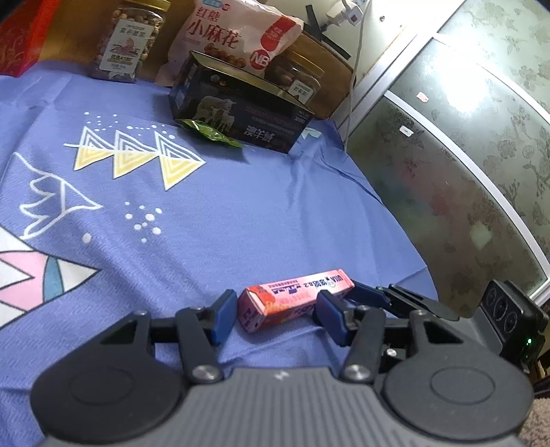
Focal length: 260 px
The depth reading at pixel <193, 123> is 26.8 centimeters.
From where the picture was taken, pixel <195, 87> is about 26.6 centimeters away.
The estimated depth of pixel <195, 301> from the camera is 14.8 centimeters.
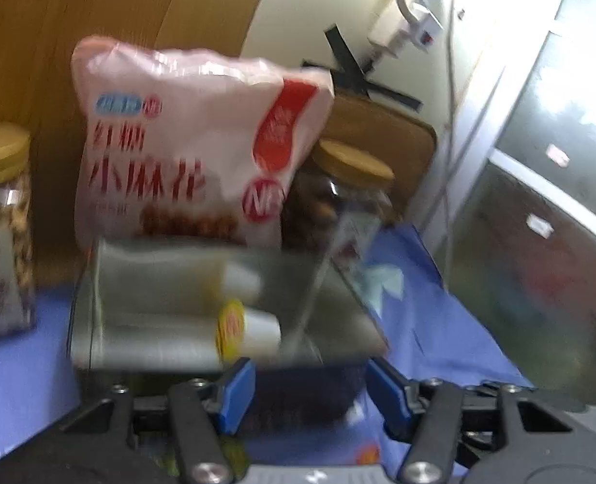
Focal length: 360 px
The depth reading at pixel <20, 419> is 16.9 centimeters.
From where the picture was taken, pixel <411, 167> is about 55.9 centimeters away.
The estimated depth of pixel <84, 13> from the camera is 20.8 centimeters.
